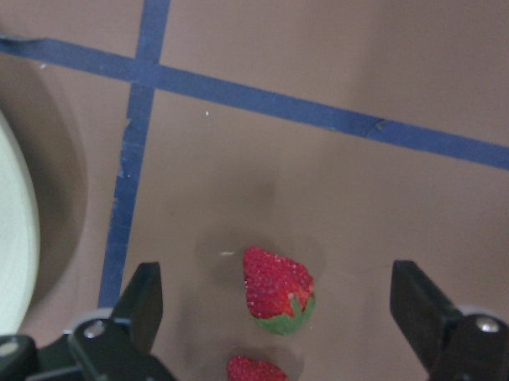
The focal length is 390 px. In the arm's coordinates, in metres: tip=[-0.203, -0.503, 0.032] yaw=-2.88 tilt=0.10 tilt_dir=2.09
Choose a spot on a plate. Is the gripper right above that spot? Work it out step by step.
Plate: pixel (3, 205)
Spot straight below the gripper: (273, 258)
Offset right in the picture ≈ -0.112 m
Offset up in the picture ≈ 0.028 m
Picture right, in the arm's axes = (cos(yaw), sin(yaw)) = (cos(-2.88), sin(-2.88)) = (-0.966, -0.259)
Picture up, in the arm's axes = (-sin(yaw), cos(yaw)) = (0.259, -0.966)
Move = offset right · picture right + offset up · picture up = -0.112 · (-0.966, -0.259) + 0.028 · (0.259, -0.966) = (0.115, 0.002) m
New position = tip + move = (-0.203, -0.503) + (0.115, 0.002) = (-0.088, -0.501) m
Distance to move = √(0.115² + 0.002²) = 0.115 m
Lined up (within 0.02 m)? 0.115 ≥ 0.02, so no
